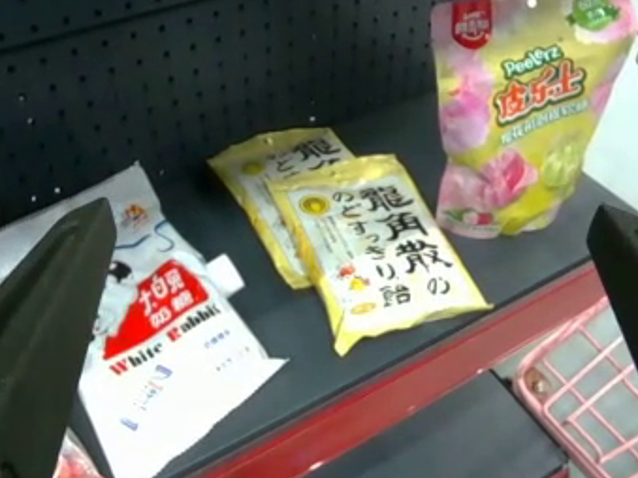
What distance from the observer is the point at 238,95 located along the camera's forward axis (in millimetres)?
602

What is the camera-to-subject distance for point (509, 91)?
1.596 ft

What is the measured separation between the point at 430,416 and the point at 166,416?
0.546 metres

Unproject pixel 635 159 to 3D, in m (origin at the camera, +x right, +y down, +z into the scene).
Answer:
(0.765, -0.193, 1.515)

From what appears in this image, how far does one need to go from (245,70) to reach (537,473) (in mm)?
641

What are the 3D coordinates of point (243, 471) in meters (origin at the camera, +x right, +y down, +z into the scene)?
(-0.053, 0.162, 0.426)

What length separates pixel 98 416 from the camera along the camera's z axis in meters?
0.407

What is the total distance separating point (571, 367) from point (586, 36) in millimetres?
688

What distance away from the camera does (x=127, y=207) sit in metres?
0.507

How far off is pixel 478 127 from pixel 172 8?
27.0cm

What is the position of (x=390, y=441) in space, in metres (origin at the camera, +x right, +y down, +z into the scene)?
(0.097, 0.279, 0.847)

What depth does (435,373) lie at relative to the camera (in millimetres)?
490

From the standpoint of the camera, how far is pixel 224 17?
0.546 metres

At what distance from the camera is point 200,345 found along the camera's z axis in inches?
17.23

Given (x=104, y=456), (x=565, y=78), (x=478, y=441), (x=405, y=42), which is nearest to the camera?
(x=104, y=456)

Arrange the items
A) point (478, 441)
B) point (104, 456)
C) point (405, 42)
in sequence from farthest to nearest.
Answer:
1. point (478, 441)
2. point (405, 42)
3. point (104, 456)

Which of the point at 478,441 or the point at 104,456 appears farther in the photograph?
the point at 478,441

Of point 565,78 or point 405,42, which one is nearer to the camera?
point 565,78

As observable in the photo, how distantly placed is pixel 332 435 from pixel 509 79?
30.3 cm

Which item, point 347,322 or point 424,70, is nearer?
point 347,322

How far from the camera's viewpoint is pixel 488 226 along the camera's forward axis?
21.72 inches

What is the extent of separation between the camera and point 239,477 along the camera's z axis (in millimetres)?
426

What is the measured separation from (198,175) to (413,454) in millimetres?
485
